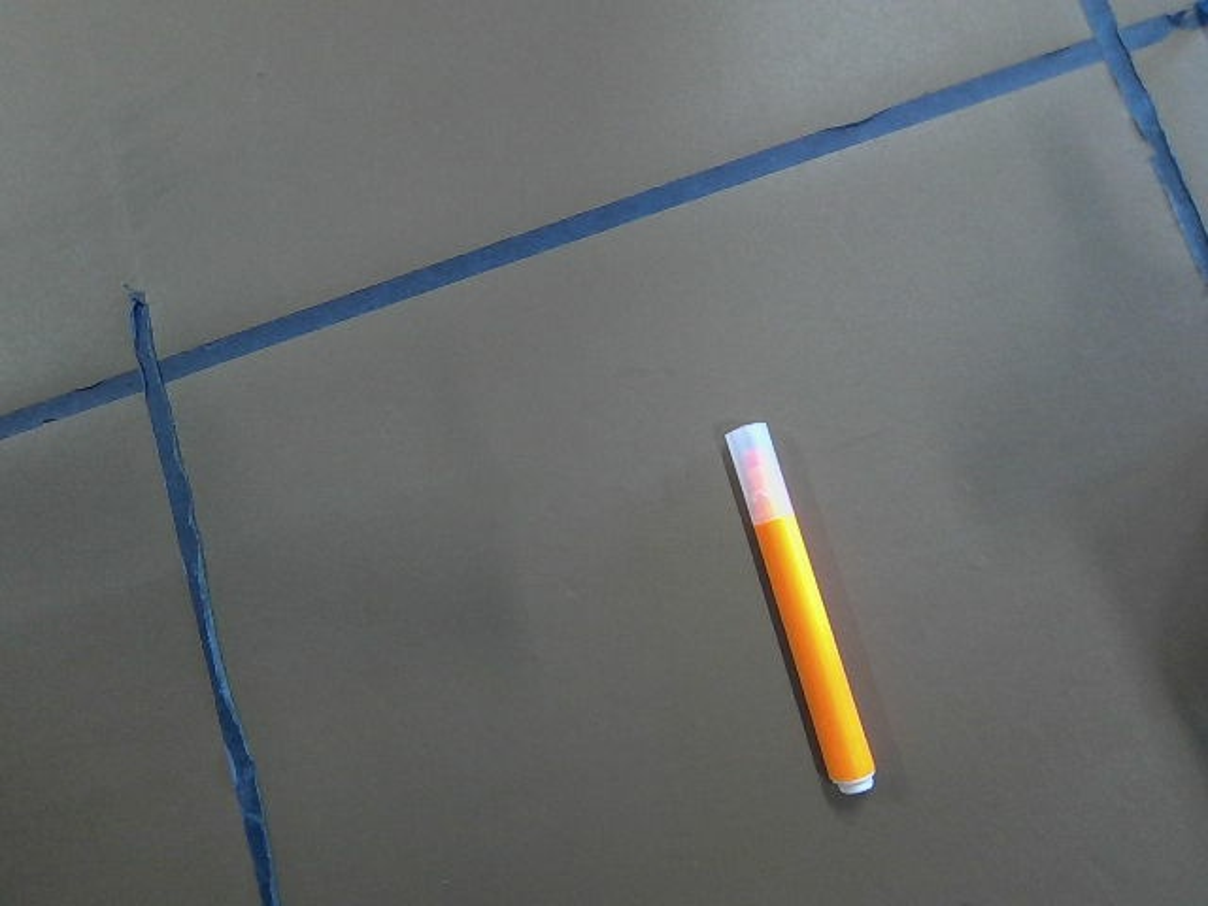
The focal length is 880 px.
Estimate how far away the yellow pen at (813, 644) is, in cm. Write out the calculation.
Actual size ≈ 13.4 cm
Edge pixels: (746, 425), (858, 792)
Size in the image = √((858 − 746)² + (792 − 425)²) = 384 px
Depth = focal length × actual size / size in the image = 880 × 13.4 / 384 = 30.7 cm
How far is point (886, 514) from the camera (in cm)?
32.3
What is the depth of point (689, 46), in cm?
35.5
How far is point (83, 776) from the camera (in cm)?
34.5
